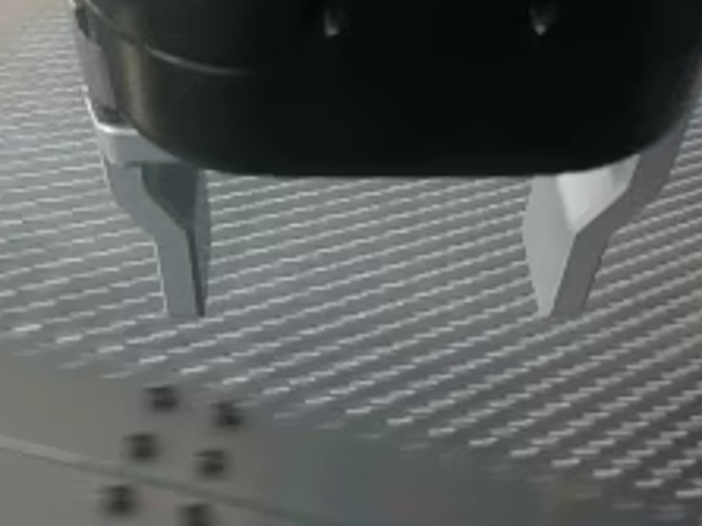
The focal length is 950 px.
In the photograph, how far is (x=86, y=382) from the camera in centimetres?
41.6

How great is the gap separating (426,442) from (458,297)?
127mm

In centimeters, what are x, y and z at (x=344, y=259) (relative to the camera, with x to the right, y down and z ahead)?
(-0.4, -0.2, 55.0)

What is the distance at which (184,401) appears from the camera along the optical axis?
42.1cm

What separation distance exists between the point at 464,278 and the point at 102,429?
24.9 cm

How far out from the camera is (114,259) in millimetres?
496

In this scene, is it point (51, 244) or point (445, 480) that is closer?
point (445, 480)

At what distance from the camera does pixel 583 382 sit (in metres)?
0.508

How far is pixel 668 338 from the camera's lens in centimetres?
56.4

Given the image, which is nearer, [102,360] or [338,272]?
[102,360]

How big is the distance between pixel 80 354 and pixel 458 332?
0.658 ft

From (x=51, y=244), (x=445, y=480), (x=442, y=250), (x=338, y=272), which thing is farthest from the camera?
(x=442, y=250)

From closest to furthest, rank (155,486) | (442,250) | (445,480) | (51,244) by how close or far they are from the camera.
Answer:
(155,486), (445,480), (51,244), (442,250)

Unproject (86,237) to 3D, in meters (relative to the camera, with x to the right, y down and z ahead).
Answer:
(-0.142, -0.014, 0.507)

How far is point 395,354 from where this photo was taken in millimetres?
487

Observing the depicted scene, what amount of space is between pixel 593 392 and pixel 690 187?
312mm

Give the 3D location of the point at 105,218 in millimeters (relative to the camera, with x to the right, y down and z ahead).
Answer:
(-137, -25, 525)

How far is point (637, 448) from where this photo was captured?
1.551 feet

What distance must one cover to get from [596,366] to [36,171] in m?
0.334

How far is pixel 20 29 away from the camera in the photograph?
709 mm

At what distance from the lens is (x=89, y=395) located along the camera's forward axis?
0.409m

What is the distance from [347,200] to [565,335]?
6.34 inches

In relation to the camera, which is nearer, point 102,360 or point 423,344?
point 102,360
